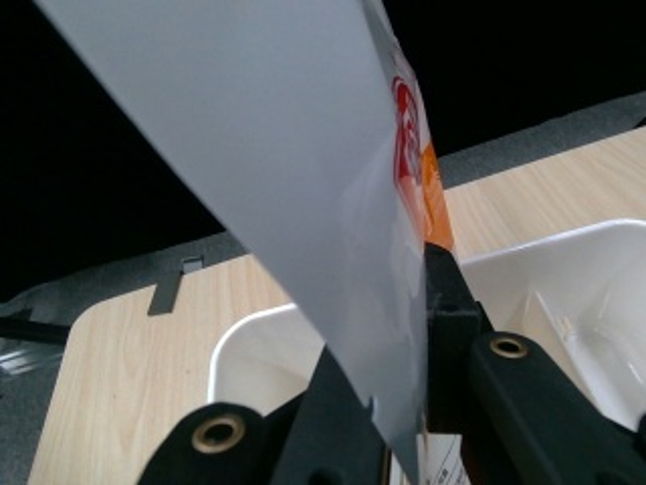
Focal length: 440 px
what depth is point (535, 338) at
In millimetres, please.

It's roughly 236 millimetres from the lens.

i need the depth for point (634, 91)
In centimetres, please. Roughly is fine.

It's 106 centimetres away.

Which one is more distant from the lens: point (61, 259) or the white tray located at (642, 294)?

Point (61, 259), I'd say.

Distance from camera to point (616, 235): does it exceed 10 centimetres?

Yes

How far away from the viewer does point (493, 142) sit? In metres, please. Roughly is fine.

I'd say 1.20 metres.

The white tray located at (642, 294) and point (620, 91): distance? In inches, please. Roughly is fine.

43 inches or so.

